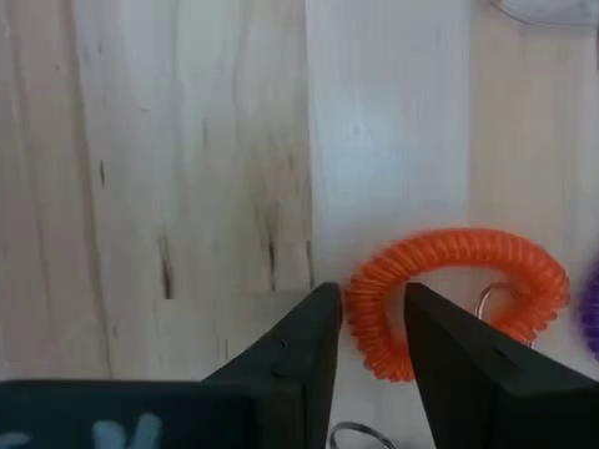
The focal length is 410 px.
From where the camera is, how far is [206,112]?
90 mm

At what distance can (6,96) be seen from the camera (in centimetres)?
8.7

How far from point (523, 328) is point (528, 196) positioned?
0.03 meters

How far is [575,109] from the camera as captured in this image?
0.312 feet

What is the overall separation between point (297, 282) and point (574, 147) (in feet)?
0.25

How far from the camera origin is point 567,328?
0.335 ft

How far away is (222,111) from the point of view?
3.54 inches

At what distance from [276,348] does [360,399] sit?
4.6cm

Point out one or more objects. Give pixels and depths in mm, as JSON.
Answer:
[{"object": "orange spring keychain", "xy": [456, 251], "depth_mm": 92}]

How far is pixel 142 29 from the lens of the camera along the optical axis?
87 millimetres

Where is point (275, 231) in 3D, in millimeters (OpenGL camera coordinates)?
(-5, -2, -93)

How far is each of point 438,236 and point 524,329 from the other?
0.109 ft

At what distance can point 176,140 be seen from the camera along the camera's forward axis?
0.295ft

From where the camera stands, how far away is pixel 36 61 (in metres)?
0.09

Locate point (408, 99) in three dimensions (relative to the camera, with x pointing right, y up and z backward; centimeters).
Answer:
(2.5, 2.9, -9.2)
